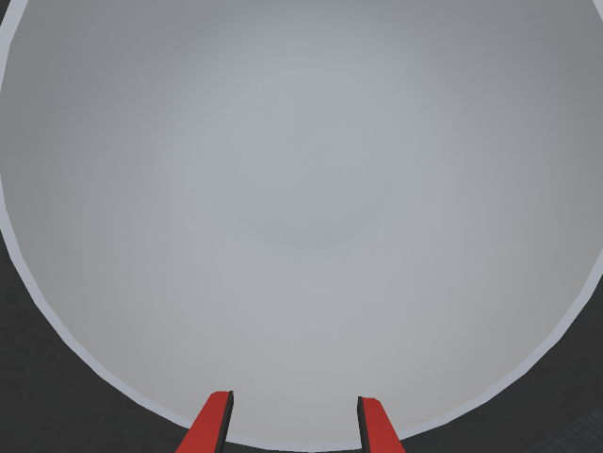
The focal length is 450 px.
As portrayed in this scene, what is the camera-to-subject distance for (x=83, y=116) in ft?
0.391

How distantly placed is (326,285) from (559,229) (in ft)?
0.239

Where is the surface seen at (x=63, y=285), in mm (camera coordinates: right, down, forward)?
(-63, 16, 119)

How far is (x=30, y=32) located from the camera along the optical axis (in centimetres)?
9.6

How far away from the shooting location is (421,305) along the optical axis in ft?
0.473

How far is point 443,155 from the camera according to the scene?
0.460 feet

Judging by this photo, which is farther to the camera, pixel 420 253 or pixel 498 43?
pixel 420 253

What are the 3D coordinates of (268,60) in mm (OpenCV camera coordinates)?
(-10, -49, 135)

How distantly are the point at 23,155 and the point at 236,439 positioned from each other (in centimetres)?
9.3

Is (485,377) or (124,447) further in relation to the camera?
(124,447)

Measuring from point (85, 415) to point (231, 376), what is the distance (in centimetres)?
8.8

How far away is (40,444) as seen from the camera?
0.626 ft

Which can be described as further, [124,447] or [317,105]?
[124,447]

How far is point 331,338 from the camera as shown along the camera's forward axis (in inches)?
5.88

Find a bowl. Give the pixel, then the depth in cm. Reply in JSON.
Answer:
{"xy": [304, 199], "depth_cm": 14.9}

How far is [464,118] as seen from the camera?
13.2 cm

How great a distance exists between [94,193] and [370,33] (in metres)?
0.091

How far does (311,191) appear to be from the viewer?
14.8cm
